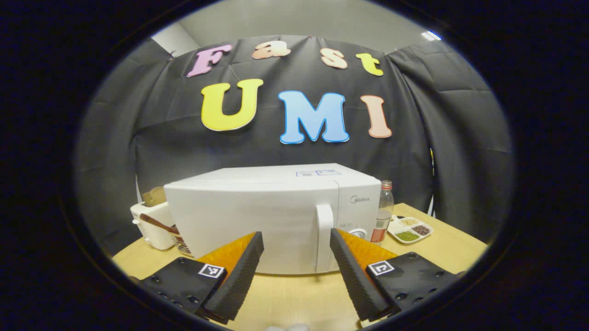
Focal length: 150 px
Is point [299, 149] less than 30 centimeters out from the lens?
Nope.
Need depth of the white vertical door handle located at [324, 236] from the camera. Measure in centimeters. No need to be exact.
About 19 centimeters.
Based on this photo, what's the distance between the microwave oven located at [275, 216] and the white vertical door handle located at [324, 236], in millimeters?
About 82 millimeters.
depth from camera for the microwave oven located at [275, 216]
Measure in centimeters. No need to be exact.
About 21 centimeters.
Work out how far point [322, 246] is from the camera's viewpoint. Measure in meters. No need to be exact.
About 0.20 meters.
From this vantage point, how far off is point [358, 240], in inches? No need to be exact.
About 4 inches.
